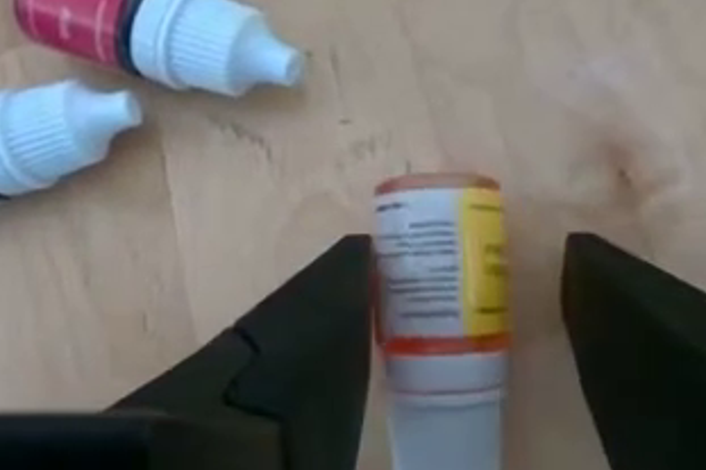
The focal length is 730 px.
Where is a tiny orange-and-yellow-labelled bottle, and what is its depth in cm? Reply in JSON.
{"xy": [439, 278], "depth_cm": 9.6}
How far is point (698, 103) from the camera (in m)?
0.110
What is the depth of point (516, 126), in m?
0.115
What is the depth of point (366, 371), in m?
0.093
